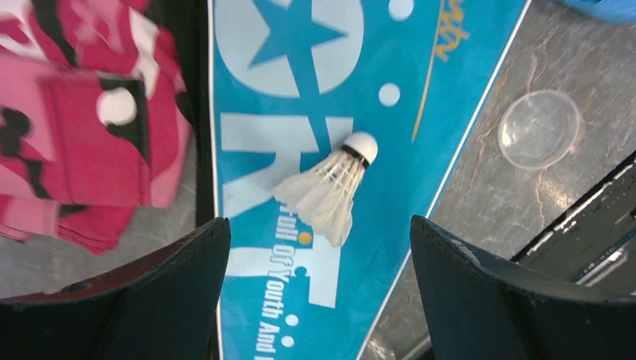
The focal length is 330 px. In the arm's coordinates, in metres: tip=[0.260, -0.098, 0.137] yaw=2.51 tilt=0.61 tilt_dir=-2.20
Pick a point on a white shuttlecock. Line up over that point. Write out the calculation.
White shuttlecock: pixel (316, 191)
Going straight down, the gripper lands at: (319, 174)
Offset right in the image: about -0.002 m
Offset up in the image: about -0.009 m
Image right, in the arm's axes = (cos(yaw), sin(yaw)) = (cos(2.51), sin(2.51)) = (-0.807, 0.590)
Image up, in the arm's axes = (-sin(yaw), cos(yaw)) = (-0.590, -0.807)
Move = offset right * image right + offset up * image up = -0.002 * (-0.807, 0.590) + (-0.009) * (-0.590, -0.807) = (0.007, 0.006) m
New position = tip + move = (0.260, -0.098) + (0.007, 0.006) = (0.267, -0.092) m
Length of the move = sqrt(0.007^2 + 0.006^2) = 0.009 m
Already lined up (within 0.02 m)? 0.009 < 0.02, so yes
